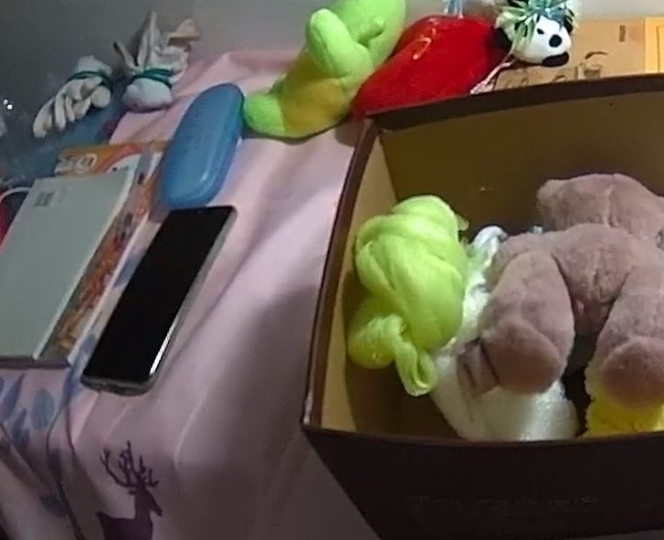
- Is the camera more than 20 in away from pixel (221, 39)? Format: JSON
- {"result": true}
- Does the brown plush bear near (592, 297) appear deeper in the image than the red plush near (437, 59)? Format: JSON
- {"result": false}
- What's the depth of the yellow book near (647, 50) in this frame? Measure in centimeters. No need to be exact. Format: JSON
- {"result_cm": 53}
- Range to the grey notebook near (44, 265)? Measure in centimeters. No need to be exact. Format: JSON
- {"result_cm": 61}
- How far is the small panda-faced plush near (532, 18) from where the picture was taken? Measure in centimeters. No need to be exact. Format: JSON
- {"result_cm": 54}
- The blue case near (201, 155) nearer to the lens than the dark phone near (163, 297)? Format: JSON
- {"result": false}
